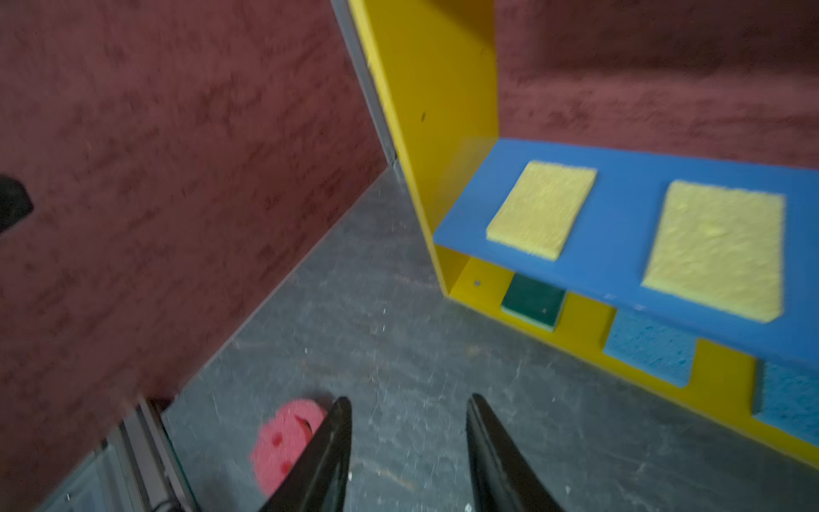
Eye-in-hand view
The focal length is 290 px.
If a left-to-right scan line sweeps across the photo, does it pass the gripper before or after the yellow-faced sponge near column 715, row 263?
Before.
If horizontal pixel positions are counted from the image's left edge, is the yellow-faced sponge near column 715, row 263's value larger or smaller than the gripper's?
Larger.
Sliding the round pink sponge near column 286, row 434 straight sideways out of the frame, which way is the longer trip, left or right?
Right.
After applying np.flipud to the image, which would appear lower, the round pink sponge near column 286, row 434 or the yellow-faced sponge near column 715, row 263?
The yellow-faced sponge.
